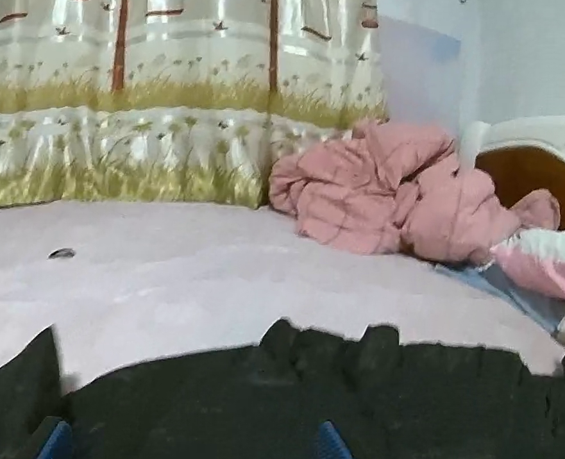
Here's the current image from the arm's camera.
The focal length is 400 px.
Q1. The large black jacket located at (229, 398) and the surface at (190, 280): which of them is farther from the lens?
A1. the surface at (190, 280)

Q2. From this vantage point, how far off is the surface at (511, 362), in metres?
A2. 0.450 m

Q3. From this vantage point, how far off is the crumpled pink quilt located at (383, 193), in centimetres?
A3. 108.6 cm

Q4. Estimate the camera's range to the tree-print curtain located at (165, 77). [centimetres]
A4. 117.9 cm

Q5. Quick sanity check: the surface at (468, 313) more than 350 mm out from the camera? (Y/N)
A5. Y

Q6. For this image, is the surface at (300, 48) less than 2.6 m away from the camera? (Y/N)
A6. Y

